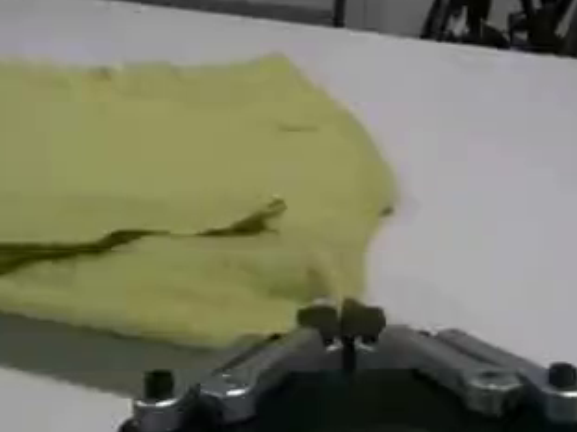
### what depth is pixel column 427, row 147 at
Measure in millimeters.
roughly 434 millimeters

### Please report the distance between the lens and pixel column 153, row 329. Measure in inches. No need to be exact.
roughly 10 inches

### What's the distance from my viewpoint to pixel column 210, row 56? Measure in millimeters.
roughly 579 millimeters

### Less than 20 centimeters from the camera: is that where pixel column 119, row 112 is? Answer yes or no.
no

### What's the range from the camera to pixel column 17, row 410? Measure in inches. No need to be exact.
roughly 9 inches

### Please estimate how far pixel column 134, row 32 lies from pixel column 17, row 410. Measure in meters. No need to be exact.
roughly 0.47 meters

